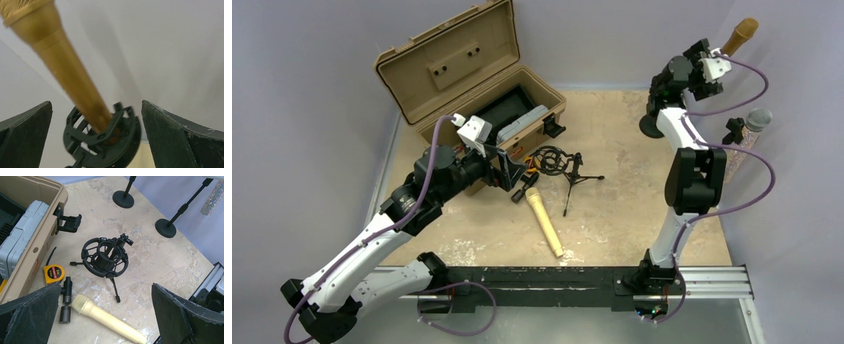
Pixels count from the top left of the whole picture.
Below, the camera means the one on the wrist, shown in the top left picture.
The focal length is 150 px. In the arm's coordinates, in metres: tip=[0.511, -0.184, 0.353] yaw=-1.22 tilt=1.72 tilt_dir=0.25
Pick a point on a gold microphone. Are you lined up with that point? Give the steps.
Gold microphone: at (68, 73)
Spot straight below the gripper: (108, 128)
Offset right in the image ≈ -0.006 m
Offset up in the image ≈ 0.025 m
Image right, in the arm's axes = (cos(yaw), sin(yaw)) = (cos(-1.22), sin(-1.22)) = (0.344, -0.939)
Image up, in the arm's axes = (-sin(yaw), cos(yaw)) = (0.939, 0.344)
Move = offset right × image right + offset up × image up = -0.006 × (0.344, -0.939) + 0.025 × (0.939, 0.344) = (0.021, 0.014) m
Goal = tip + move = (0.511, -0.184) + (0.021, 0.014) = (0.532, -0.170) m
Length of the move = √(0.021² + 0.014²) = 0.025 m
Lined up (within 0.02 m)? 0.025 ≥ 0.02, so no
